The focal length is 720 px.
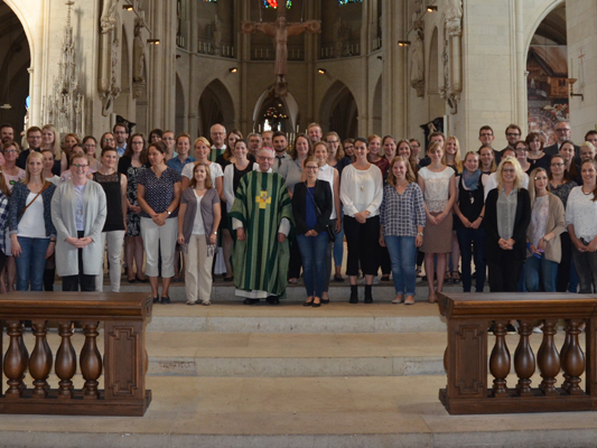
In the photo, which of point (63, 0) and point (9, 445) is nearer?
point (9, 445)

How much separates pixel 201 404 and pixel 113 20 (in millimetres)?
13476

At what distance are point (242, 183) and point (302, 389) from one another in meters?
2.85

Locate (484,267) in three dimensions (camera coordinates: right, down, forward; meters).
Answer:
(1.87, 0.43, 7.28)

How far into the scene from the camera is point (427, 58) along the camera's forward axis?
1934cm

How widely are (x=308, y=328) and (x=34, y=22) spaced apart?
12.1 meters

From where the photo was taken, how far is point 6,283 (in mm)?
7110

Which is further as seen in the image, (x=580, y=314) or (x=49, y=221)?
(x=49, y=221)

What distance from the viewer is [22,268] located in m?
6.38

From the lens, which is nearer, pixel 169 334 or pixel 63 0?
pixel 169 334

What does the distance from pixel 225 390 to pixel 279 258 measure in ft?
8.41

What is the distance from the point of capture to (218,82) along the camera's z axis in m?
33.1

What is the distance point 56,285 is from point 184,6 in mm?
25436

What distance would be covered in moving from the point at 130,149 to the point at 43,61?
9319 millimetres

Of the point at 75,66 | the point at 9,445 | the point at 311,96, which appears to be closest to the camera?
the point at 9,445

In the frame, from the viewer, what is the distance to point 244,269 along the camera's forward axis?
7234 millimetres

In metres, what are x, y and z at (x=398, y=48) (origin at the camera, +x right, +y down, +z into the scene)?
(3.10, -5.45, 22.49)

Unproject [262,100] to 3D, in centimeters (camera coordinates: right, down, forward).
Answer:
(-167, -577, 3376)

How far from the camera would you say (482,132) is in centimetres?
797

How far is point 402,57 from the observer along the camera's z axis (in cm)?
2232

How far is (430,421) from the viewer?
4.07m

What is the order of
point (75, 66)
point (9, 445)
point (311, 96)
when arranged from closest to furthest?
point (9, 445) → point (75, 66) → point (311, 96)

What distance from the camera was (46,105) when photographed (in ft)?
50.1
